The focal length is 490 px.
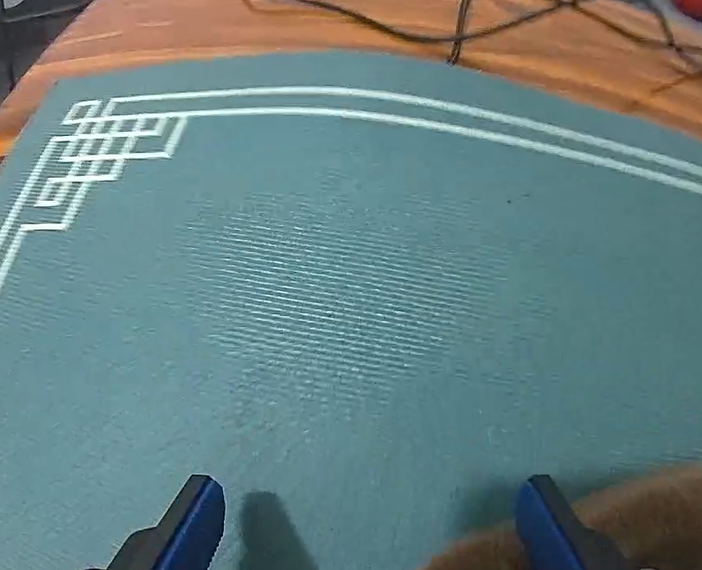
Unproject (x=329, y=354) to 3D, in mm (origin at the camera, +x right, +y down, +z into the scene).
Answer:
(-7, 22, 152)

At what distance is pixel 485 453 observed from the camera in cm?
13.6

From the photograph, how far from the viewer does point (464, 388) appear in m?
0.147

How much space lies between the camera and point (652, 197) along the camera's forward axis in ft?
0.640

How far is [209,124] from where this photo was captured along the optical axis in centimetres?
20.8

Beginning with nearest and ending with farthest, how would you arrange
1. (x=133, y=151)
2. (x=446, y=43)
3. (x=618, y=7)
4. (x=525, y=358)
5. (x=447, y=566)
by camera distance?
1. (x=447, y=566)
2. (x=525, y=358)
3. (x=133, y=151)
4. (x=446, y=43)
5. (x=618, y=7)

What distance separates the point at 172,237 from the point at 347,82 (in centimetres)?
11.2

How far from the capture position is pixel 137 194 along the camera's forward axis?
18.7 centimetres

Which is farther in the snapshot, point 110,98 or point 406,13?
point 406,13

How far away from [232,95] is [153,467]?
169 millimetres

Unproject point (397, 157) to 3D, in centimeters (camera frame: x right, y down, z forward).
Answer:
(1.9, -5.3, 19.7)

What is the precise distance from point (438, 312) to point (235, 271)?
0.071 metres

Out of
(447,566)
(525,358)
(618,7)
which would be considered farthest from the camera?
(618,7)

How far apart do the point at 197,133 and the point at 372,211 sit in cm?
9.0

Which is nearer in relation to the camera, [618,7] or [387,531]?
[387,531]

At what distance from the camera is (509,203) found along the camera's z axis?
187 millimetres

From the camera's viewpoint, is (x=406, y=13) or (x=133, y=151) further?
(x=406, y=13)

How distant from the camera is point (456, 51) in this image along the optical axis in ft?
0.816

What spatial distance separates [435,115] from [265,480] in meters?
0.168

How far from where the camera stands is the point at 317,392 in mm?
146

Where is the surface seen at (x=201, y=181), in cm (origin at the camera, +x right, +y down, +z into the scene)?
(-6.0, -4.3, 19.0)

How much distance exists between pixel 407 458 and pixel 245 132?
14.9 cm

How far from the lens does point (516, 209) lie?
18.5cm
